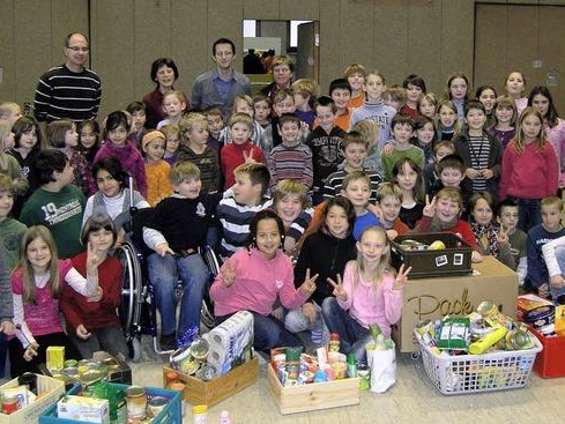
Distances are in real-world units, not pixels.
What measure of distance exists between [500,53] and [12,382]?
8.24 meters

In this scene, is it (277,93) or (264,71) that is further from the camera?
(264,71)

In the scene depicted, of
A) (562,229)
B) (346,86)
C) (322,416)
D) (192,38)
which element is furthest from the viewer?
(192,38)

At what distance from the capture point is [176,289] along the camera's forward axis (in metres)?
4.62

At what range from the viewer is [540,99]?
21.0 ft

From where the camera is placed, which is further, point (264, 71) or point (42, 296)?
point (264, 71)

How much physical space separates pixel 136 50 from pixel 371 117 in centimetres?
434

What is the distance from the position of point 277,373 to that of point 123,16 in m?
6.64

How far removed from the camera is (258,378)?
421 cm

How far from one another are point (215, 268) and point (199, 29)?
559 cm

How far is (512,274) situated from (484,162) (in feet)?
5.46

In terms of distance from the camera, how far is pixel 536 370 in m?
4.27

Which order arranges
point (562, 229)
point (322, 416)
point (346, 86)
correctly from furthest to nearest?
point (346, 86)
point (562, 229)
point (322, 416)

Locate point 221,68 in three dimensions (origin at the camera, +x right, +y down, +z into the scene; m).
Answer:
(-0.52, -1.21, 6.64)

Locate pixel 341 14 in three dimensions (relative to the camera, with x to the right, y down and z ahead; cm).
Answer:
(74, -247, 979)

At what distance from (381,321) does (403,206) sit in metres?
1.19

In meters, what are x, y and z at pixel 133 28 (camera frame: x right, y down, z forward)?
(-1.80, -2.22, 9.49)

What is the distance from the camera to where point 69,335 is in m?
4.40

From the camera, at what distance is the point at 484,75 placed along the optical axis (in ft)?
33.4

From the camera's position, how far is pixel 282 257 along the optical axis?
446 centimetres

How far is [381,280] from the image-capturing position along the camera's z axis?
14.2 feet

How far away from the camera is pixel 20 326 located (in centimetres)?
419

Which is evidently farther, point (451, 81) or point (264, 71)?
point (264, 71)
